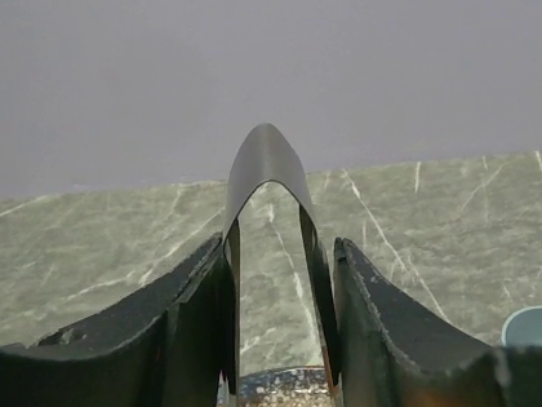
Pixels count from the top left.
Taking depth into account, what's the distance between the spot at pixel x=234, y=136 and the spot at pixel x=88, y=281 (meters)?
0.218
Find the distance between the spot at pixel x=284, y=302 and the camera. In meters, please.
0.439
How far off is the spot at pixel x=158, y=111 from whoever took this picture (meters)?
0.559
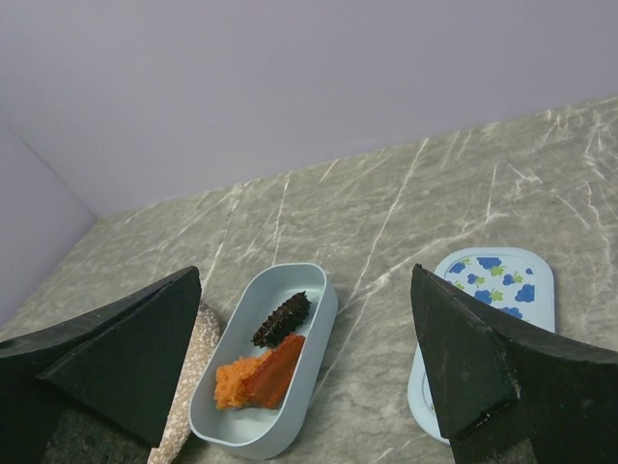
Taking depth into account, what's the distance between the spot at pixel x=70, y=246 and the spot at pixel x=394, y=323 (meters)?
0.816
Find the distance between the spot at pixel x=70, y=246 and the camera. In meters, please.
0.867
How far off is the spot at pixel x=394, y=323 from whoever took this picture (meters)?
0.365
